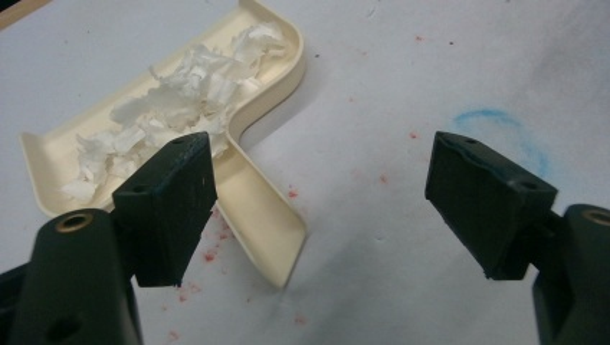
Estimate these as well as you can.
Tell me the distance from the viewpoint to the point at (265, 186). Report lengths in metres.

Approximately 0.164 m

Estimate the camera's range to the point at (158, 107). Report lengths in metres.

Approximately 0.171 m

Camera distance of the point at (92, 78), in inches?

Approximately 9.3 in

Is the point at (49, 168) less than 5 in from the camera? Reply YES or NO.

NO

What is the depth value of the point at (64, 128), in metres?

Approximately 0.211 m

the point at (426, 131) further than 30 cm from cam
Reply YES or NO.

NO

